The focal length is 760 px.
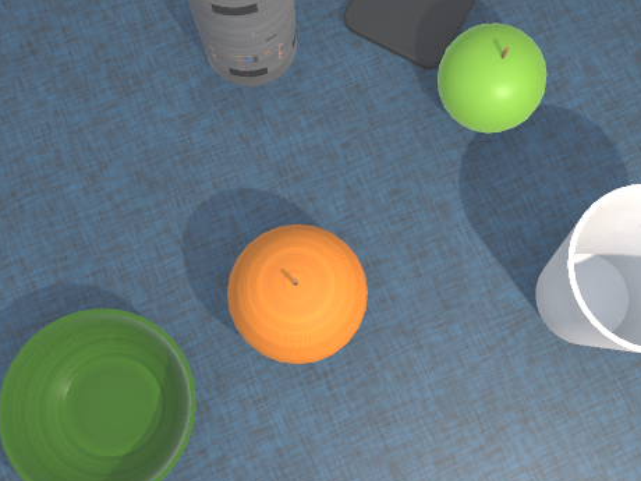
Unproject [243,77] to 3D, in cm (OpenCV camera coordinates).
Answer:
(-5.1, -10.8, 51.2)

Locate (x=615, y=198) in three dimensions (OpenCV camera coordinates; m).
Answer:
(0.156, -0.022, 0.401)

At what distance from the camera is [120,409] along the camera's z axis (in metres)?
0.476

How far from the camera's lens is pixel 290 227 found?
445mm

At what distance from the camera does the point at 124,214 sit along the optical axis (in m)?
0.507

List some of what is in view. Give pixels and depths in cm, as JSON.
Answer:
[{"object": "bowl", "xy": [96, 409], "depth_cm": 47.6}]

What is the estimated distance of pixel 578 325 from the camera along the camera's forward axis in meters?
0.410

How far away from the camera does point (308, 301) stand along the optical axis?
0.418m

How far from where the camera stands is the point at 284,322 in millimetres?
419

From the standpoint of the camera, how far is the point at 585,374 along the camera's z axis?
1.587 ft

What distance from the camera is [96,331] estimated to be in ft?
1.547

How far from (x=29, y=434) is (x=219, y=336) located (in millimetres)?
125

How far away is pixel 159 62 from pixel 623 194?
315 mm
